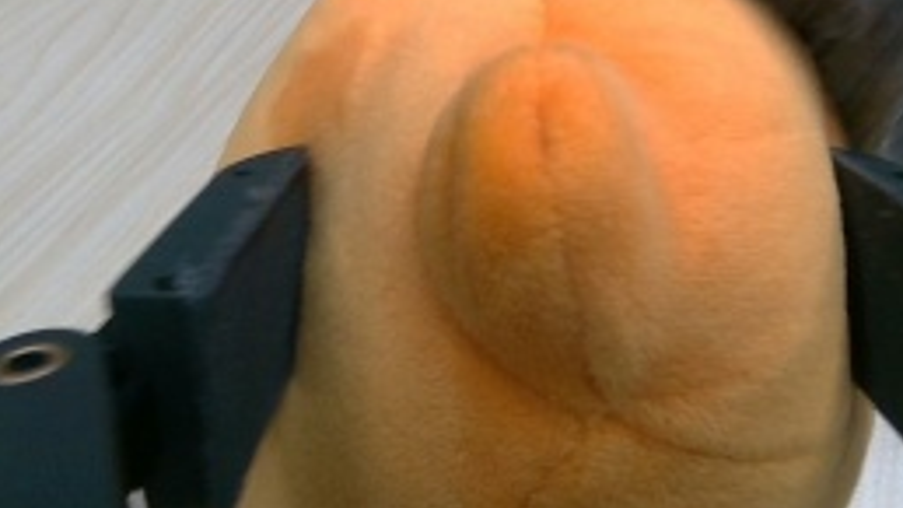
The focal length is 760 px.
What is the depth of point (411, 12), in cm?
8.8
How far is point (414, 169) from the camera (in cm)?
8.1
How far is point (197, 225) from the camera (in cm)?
7.4
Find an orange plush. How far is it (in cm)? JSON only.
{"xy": [572, 401], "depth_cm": 7.6}
